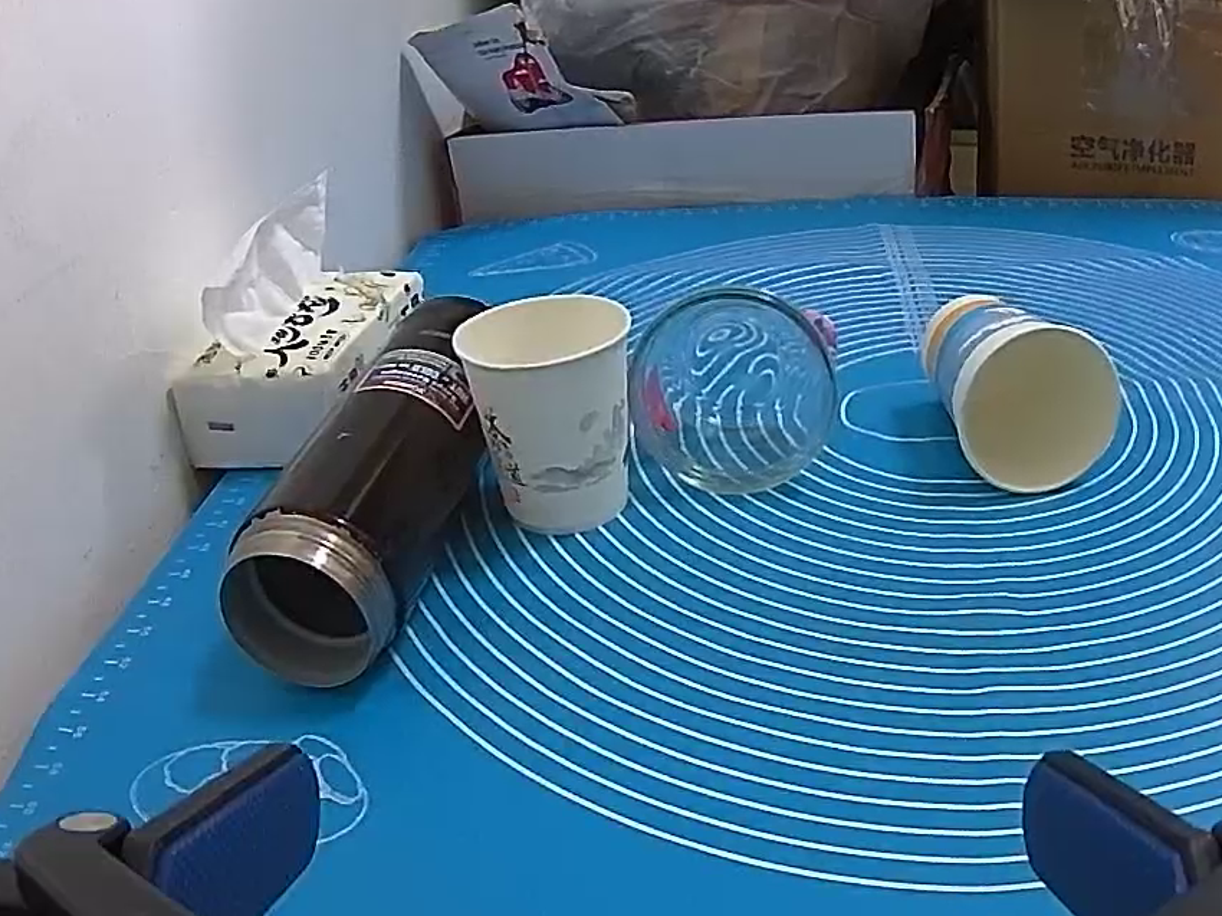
- Starting at the dark flask and applying the offset to the white paper cup twice, on which side of the white paper cup do you land, right or left? Answer in JSON.
- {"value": "right"}
- Taking x to grow rightward, would the offset dx = x_object - x_centre for the dark flask be positive or negative? Answer in JSON.
- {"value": "negative"}
- Scrolling through this picture from its upper end, which of the tissue pack or the dark flask do you come across first? Answer in JSON.
- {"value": "the tissue pack"}
- Pushed sideways the long way to the frame's border, which border does the tissue pack hit, right or left? Answer in JSON.
- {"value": "right"}
- If this image were rotated 180 degrees, on which side of the white paper cup would the tissue pack be, right or left? Answer in JSON.
- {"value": "right"}
